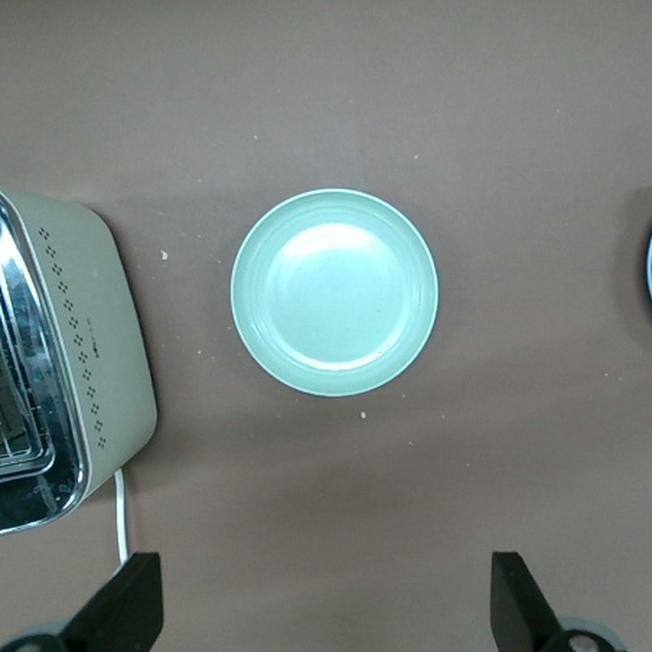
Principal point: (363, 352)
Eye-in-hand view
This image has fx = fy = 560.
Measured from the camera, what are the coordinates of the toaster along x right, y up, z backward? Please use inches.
(-9.1, 1.6, -14.5)
